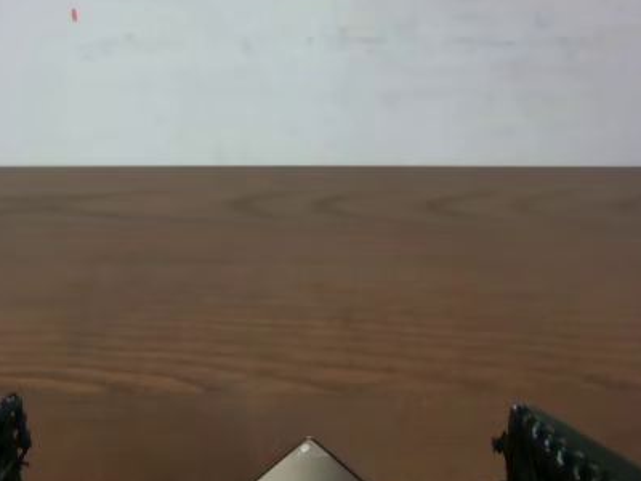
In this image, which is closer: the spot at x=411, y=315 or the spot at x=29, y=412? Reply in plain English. The spot at x=29, y=412 is in front.
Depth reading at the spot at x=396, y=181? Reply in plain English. Roughly 594 millimeters from the viewpoint.
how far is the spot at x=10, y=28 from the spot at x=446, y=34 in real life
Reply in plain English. Estimated: 453 millimeters.
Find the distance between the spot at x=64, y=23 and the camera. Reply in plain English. Roughly 515 millimeters from the viewpoint.
